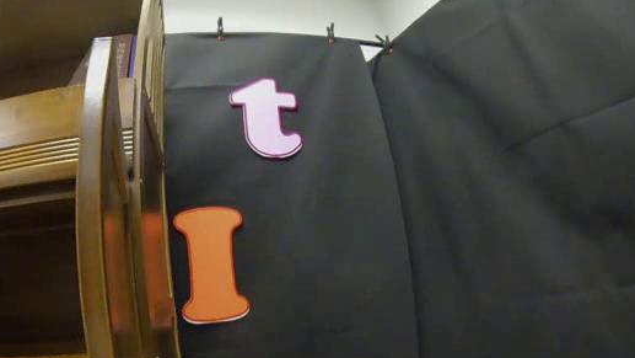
whats closer to the camera point [329, 83] or point [93, 302]
Answer in a sentence.
Answer:
Point [93, 302] is the nearer one.
Could you estimate how far point [82, 225] is from the camera? Tell me briefly.
Answer:
Close to 0.14 m.
Say the depth of point [356, 17]. Tell me briefly.
Answer:
Looks like 2.26 m.
How much is the distance from point [36, 353] to point [93, 302]? Tell me briefly.
Answer:
Close to 0.42 m.
